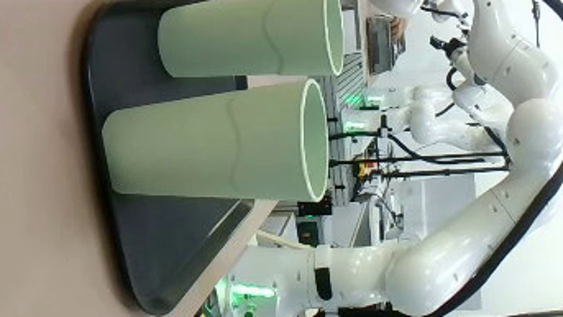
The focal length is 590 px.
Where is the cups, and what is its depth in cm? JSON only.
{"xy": [220, 137], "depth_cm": 38.4}
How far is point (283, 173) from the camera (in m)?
0.383
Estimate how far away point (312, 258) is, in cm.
103.8
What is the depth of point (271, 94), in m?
0.385
